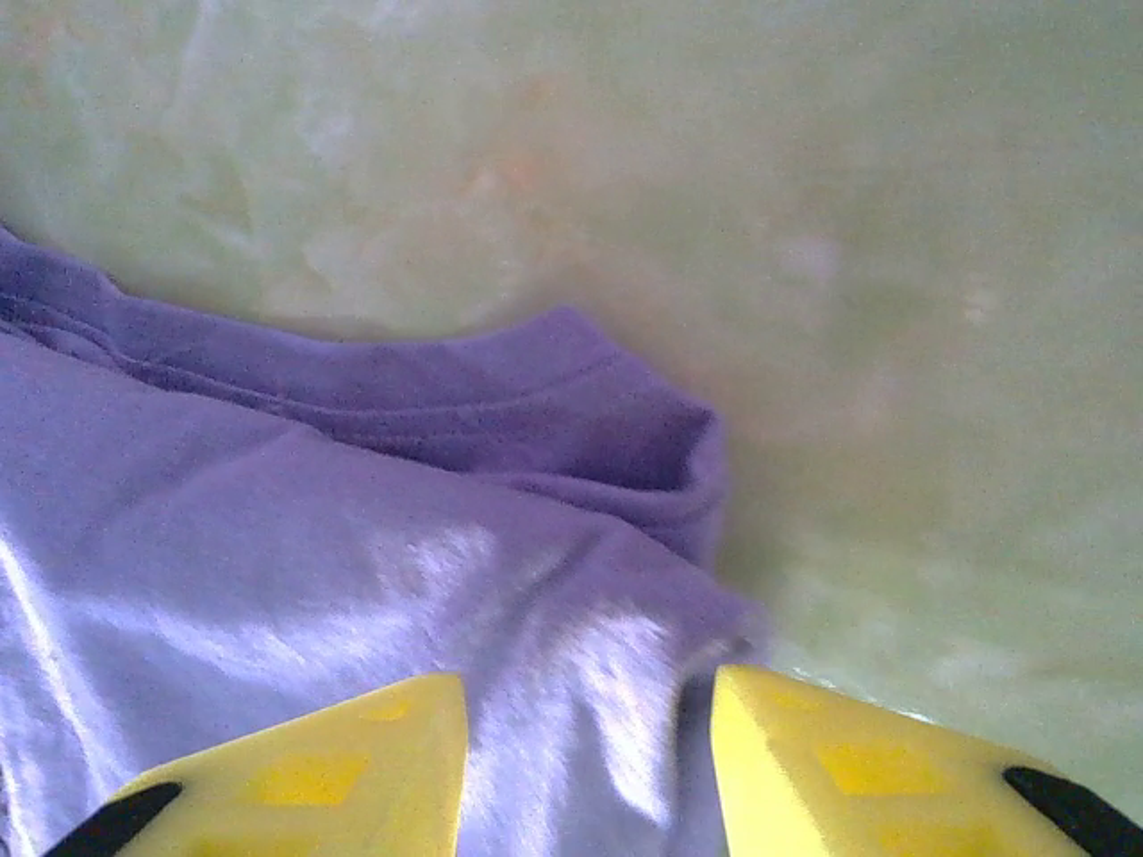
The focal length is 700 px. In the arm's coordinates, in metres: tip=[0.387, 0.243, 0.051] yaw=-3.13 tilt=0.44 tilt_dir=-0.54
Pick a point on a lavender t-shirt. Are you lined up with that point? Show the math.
Lavender t-shirt: pixel (358, 536)
Where the gripper would land: (622, 653)
Offset right in the picture ~ -0.046 m
Offset up in the picture ~ 0.015 m
Picture right, in the arm's axes = (cos(yaw), sin(yaw)) = (cos(-3.13), sin(-3.13)) = (-1.000, -0.012)
Picture up, in the arm's axes = (-sin(yaw), cos(yaw)) = (0.012, -1.000)
Move = offset right * picture right + offset up * picture up = -0.046 * (-1.000, -0.012) + 0.015 * (0.012, -1.000) = (0.046, -0.014) m
Goal = tip + move = (0.387, 0.243) + (0.046, -0.014) = (0.433, 0.229) m
Length of the move = sqrt(0.046**2 + (-0.014)**2) = 0.048 m
Lined up (within 0.02 m)? 0.048 >= 0.02, so no
